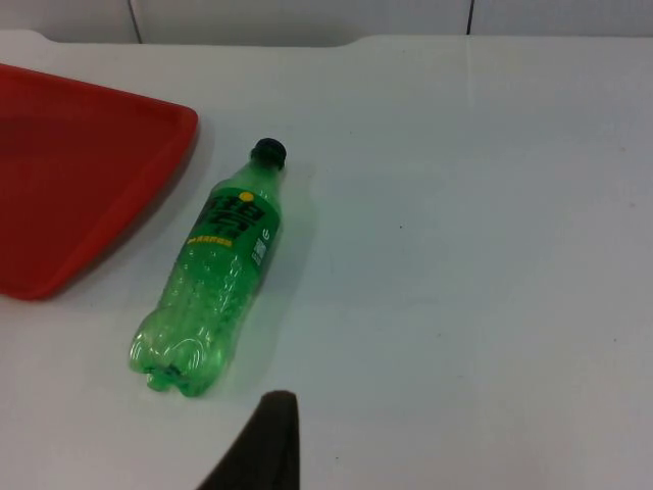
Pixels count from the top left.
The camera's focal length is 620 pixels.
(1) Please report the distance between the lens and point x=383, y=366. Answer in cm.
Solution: 44.1 cm
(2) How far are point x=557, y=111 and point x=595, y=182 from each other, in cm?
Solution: 10.4 cm
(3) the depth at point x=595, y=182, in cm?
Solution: 55.5 cm
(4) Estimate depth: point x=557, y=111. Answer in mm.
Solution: 623 mm
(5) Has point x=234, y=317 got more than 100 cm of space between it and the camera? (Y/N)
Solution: N
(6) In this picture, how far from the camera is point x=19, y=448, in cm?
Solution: 41.4 cm
